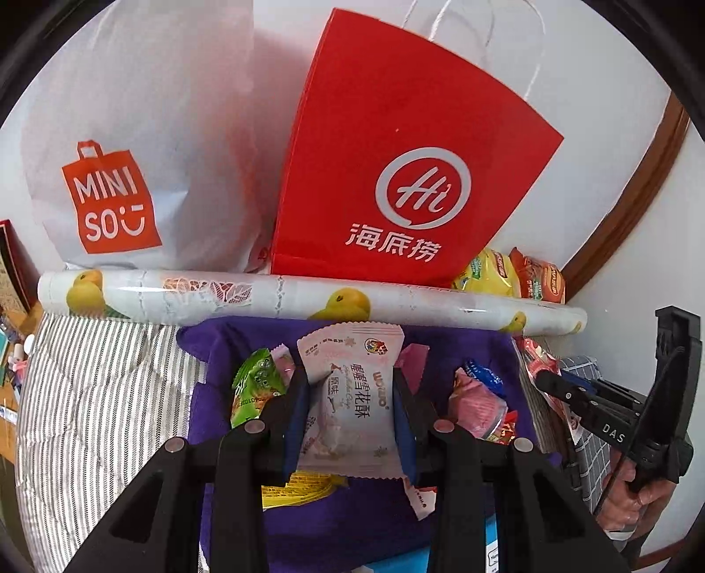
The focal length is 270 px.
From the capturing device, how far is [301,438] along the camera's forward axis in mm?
87

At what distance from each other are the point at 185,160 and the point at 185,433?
20.7 centimetres

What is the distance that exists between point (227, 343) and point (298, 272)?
0.108 m

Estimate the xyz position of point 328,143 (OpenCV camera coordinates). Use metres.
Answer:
(-0.014, -0.115, 0.166)

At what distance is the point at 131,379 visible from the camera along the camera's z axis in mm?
182

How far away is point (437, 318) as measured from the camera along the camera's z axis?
0.274 meters

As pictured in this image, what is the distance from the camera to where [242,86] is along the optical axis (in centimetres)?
14.1

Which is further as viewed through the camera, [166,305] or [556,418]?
[556,418]

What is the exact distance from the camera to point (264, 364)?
0.174 metres

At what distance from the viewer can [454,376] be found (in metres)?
0.283

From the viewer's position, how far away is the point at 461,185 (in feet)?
0.663

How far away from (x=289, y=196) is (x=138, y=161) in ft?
0.403

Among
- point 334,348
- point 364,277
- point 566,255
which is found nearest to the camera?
point 334,348

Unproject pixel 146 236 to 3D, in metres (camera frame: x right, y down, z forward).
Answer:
(-0.156, -0.054, 0.163)

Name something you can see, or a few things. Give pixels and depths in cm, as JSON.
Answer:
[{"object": "white snack packet", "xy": [353, 397], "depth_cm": 9.8}]

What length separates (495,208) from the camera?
0.227m

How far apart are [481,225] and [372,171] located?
13.3 cm

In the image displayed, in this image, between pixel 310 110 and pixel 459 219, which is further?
pixel 459 219
